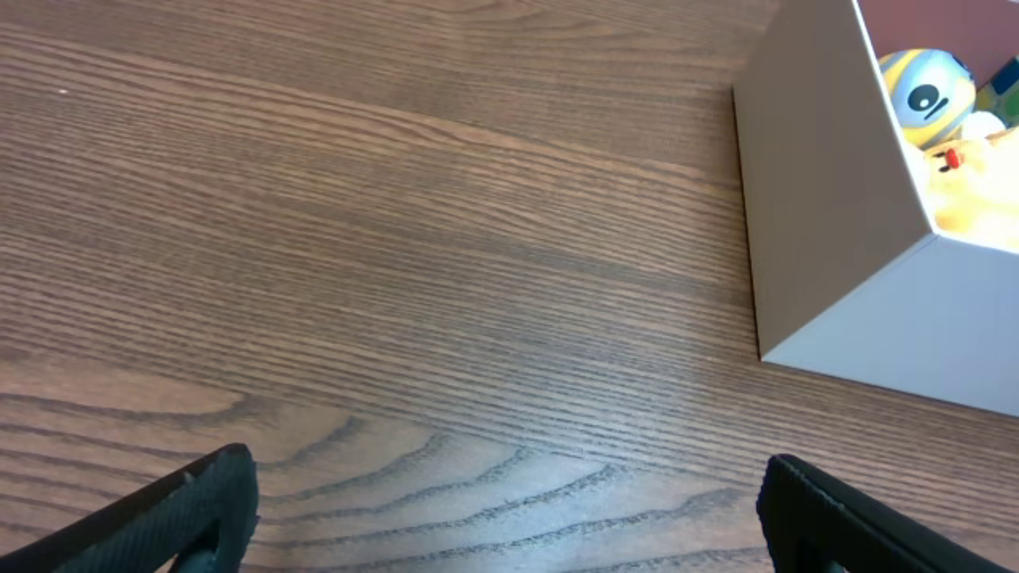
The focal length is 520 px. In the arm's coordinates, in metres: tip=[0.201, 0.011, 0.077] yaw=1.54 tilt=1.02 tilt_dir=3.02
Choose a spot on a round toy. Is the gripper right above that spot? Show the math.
Round toy: at (929, 80)
Going straight down, the gripper lands at: (467, 531)
Gap right in the picture ~ 0.215 m
Gap up in the picture ~ 0.203 m
Picture right, in the arm's axes = (cos(yaw), sin(yaw)) = (cos(1.54), sin(1.54)) = (0.031, 1.000)
Picture up, in the arm's axes = (-sin(yaw), cos(yaw)) = (-1.000, 0.031)
Move = gap right * picture right + gap up * picture up = 0.215 * (0.031, 1.000) + 0.203 * (-1.000, 0.031) = (-0.196, 0.221) m
Goal = tip + move = (0.201, 0.011) + (-0.196, 0.221) = (0.005, 0.232) m
Length of the move = sqrt((-0.196)**2 + 0.221**2) = 0.295 m
Lined up (within 0.02 m)? 0.295 >= 0.02, so no
